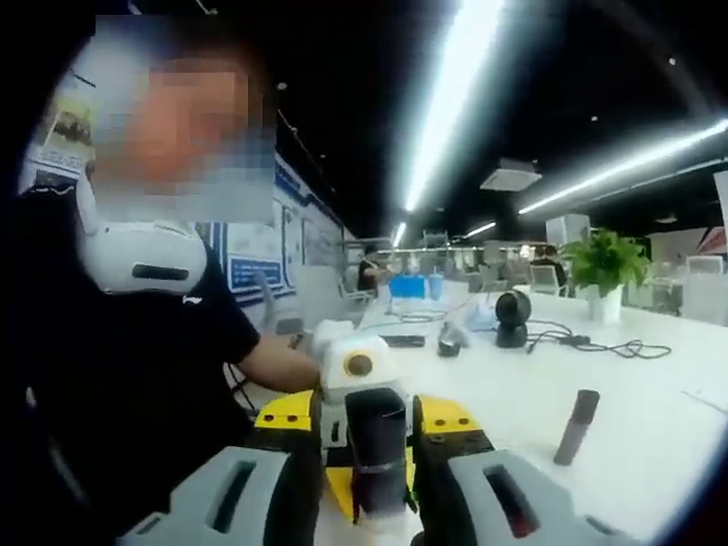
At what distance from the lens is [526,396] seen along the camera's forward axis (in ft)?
0.923

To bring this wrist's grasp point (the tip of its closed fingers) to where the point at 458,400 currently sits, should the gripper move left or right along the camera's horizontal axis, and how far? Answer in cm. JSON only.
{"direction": "right", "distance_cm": 11.2}

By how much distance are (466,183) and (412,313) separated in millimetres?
3892

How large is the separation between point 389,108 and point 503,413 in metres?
2.777

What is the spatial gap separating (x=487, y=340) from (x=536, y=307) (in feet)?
1.912

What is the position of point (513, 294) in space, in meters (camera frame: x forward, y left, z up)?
(0.507, -0.330, -0.033)

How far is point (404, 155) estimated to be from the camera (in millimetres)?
3149

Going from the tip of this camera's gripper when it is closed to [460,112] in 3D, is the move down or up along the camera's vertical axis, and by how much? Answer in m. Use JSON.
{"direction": "up", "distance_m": 1.942}

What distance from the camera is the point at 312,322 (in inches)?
45.72

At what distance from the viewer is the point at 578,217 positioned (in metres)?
3.267

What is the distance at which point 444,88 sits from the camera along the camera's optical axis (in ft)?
5.412

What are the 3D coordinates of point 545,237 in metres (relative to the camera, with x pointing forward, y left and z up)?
(4.106, -3.592, 0.915)

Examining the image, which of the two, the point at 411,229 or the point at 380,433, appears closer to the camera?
the point at 380,433

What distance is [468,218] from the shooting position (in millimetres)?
5101

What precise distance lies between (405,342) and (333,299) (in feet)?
3.120

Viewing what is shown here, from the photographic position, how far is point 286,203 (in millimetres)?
2793

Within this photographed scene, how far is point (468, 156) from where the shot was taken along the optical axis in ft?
10.009

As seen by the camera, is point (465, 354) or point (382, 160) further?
point (382, 160)

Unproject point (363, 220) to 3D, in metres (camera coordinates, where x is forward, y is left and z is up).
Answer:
(5.693, 0.288, 1.459)

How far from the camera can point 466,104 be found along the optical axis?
193.0 cm

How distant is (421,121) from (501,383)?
9.407 ft

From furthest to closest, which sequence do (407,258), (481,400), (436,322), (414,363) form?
(407,258)
(436,322)
(414,363)
(481,400)

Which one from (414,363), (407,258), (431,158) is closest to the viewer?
(414,363)

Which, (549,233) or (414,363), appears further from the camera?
(549,233)

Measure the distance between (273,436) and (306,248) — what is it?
3.606 metres

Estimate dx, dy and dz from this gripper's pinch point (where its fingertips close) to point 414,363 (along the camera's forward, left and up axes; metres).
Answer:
(0.349, -0.070, -0.118)

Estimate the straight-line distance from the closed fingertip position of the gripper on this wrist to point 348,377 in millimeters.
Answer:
90
